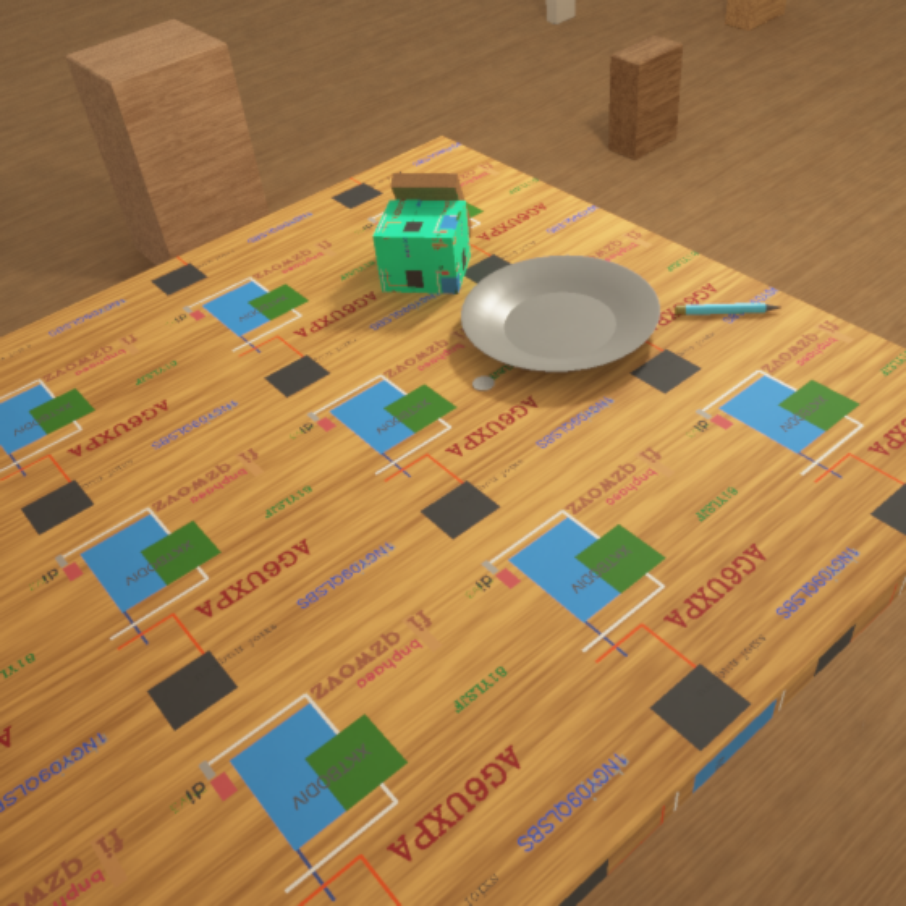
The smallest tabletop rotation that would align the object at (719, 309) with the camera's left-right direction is 5°.
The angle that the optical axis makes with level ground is 43°.
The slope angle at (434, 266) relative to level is 90°.
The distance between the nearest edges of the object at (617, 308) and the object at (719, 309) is 0.023 m.
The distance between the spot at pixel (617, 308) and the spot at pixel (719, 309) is 0.103 m.
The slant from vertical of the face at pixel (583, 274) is 63°.
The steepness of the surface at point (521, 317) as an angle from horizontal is 0°.
